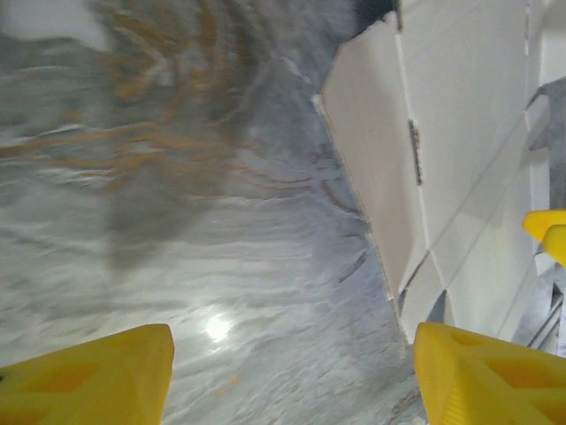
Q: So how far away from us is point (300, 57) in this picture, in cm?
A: I'd say 13.4 cm.
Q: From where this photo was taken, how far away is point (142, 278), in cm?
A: About 10.4 cm from the camera.
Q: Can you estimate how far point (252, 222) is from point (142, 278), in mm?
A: Around 43 mm.
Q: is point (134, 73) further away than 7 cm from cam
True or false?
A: True
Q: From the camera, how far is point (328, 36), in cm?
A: The depth is 14.3 cm.
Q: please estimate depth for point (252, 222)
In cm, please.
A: 12.9 cm from the camera.
